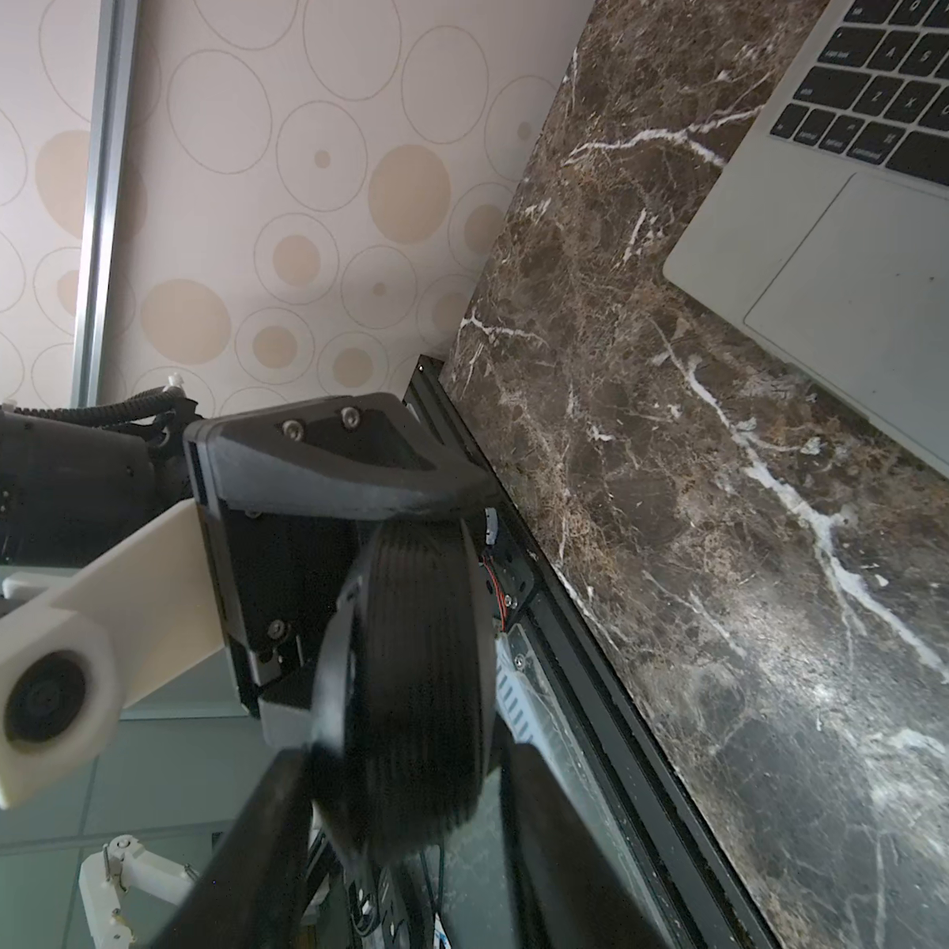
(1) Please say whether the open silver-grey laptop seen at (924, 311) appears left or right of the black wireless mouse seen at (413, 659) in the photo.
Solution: right
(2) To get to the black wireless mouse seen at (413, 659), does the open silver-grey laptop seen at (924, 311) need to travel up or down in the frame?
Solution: down
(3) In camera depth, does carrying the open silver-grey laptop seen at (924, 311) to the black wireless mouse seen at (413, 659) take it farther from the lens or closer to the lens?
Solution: closer
